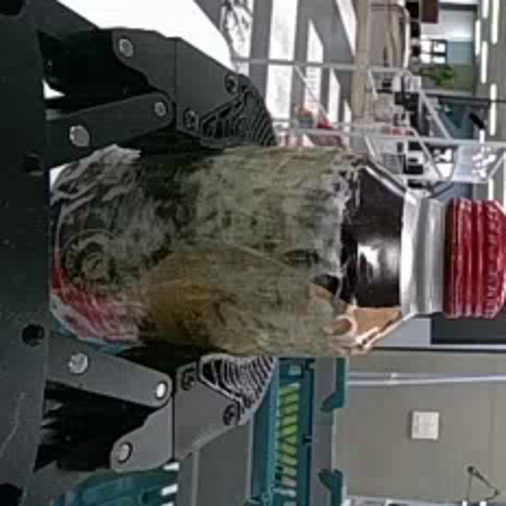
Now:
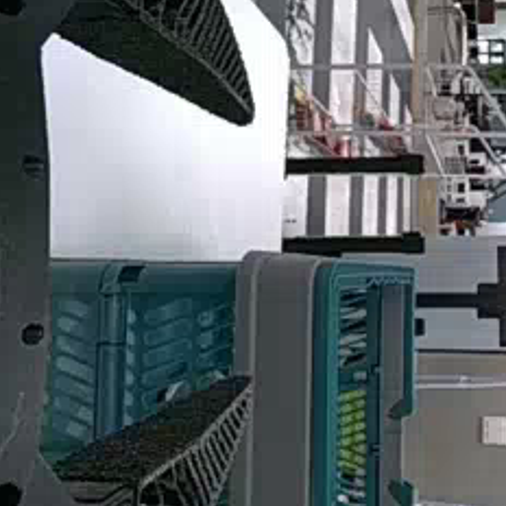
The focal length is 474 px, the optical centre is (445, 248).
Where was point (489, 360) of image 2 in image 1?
[419, 358]
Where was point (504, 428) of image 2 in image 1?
[434, 423]
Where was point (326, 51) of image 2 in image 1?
[264, 46]
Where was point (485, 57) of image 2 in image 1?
[427, 57]
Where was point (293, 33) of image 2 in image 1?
[229, 20]
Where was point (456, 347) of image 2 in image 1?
[389, 344]
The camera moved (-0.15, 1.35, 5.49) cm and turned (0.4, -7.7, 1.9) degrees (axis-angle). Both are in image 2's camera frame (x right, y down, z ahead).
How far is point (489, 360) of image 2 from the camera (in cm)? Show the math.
Same point in image 1: (419, 358)
Lens distortion: small
Without the rotation = (419, 358) rotated by (-0.4, 7.7, -1.9) degrees = (487, 361)
Parallax in x = 487 - 489 = -2 px, too small to triangulate
Depth by eye ~ 223.5 cm
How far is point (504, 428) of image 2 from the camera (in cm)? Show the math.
Same point in image 1: (434, 423)
Lens distortion: small
Without the rotation = (434, 423) rotated by (-0.4, 7.7, -1.9) degrees = (504, 427)
Parallax in y = 427 - 428 = -1 px, too small to triangulate
Depth by eye ~ 219.4 cm
